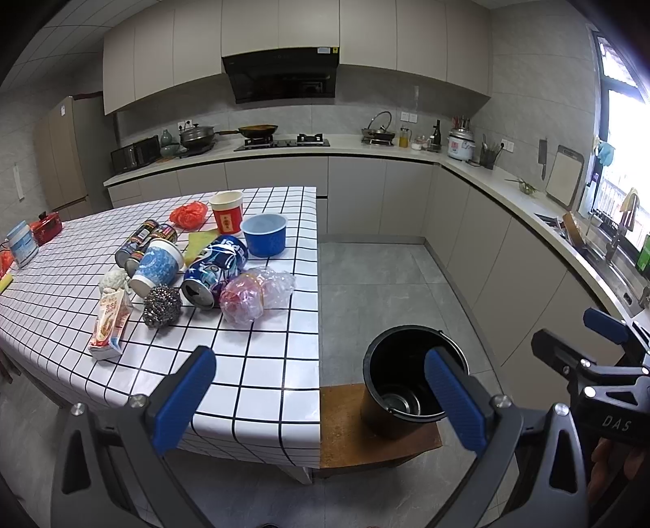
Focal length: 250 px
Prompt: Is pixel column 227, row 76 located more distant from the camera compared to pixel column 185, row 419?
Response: yes

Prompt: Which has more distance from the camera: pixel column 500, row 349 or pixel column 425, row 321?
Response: My answer is pixel column 425, row 321.

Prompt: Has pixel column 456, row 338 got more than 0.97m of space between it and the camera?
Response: yes

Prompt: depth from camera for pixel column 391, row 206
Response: Close to 1.86m.

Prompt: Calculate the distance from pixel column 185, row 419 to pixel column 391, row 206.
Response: Close to 2.00m.

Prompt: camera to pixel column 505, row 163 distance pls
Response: About 1.42m from the camera.

